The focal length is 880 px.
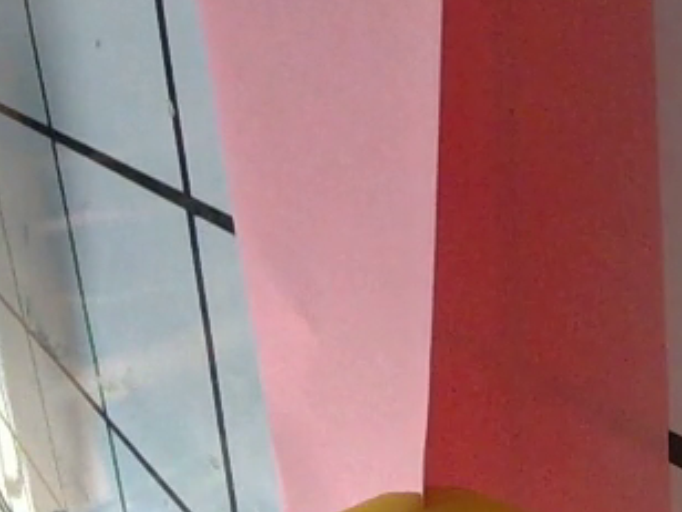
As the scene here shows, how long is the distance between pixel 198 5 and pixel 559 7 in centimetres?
9.0

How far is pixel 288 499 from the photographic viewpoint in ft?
0.620

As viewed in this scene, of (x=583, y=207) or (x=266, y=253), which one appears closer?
(x=583, y=207)

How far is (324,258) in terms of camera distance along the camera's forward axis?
0.148 meters

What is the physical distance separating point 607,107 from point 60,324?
0.904ft

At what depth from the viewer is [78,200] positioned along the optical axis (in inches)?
10.42

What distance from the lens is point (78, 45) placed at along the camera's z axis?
22.8 cm

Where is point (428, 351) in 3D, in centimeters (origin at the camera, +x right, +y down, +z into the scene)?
(1.3, 1.4, 12.8)

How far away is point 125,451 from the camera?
0.298 meters

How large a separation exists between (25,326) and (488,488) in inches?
12.62

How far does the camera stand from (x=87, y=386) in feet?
1.051

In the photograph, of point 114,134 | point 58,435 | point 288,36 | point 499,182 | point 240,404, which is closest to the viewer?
point 499,182

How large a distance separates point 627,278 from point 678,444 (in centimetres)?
1.9

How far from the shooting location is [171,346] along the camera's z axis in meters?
0.229

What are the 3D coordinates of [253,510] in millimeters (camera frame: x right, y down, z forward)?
(-20, 60, 210)

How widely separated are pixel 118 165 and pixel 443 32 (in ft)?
0.462

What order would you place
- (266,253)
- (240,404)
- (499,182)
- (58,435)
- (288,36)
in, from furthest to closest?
(58,435) → (240,404) → (266,253) → (288,36) → (499,182)

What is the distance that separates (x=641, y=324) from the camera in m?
0.092

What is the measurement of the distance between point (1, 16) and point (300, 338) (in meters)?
0.183

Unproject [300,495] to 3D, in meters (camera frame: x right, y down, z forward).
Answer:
(-0.008, 0.049, 0.184)

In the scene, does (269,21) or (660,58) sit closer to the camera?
(660,58)

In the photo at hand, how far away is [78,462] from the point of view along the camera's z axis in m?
0.370
